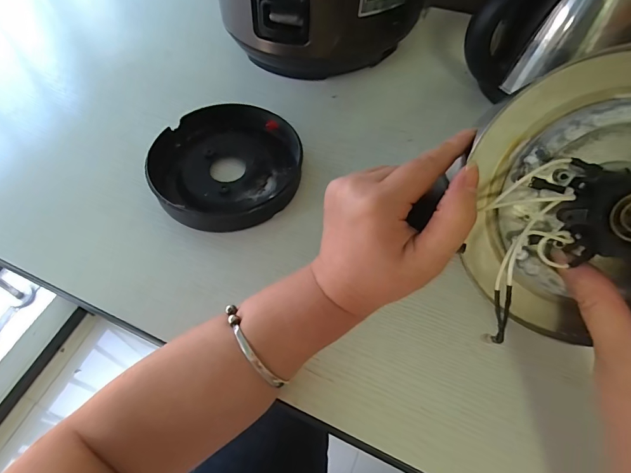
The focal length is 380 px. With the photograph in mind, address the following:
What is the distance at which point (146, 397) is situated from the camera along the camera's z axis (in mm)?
222

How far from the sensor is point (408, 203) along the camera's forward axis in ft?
0.665

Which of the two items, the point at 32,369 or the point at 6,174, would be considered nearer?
the point at 6,174

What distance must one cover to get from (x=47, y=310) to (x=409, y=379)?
1.015 meters

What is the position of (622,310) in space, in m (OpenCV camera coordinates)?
(0.148, 0.036, 0.200)

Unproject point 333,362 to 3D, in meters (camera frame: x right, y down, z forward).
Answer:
(0.013, 0.099, 0.296)

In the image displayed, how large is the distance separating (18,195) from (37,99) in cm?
23.5

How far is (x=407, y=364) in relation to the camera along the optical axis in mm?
297

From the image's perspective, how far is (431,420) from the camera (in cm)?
27.9

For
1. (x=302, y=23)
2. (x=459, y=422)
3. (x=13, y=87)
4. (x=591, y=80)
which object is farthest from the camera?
(x=13, y=87)

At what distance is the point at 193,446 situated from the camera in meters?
0.226

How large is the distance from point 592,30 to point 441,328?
332 mm

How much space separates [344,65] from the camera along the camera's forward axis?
47.3 cm

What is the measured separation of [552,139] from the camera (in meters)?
0.206

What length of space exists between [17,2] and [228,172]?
0.847 m

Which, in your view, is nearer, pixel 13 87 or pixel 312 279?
pixel 312 279

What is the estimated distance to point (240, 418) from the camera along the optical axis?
0.241 metres

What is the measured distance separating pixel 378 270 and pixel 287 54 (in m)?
0.341

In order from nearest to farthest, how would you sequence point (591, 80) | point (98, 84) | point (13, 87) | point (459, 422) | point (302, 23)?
point (591, 80) < point (459, 422) < point (302, 23) < point (13, 87) < point (98, 84)

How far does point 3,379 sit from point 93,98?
0.754m

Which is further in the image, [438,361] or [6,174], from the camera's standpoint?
[6,174]

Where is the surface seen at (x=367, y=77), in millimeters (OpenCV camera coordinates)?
(64, -203, 490)

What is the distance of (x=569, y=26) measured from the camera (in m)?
0.401
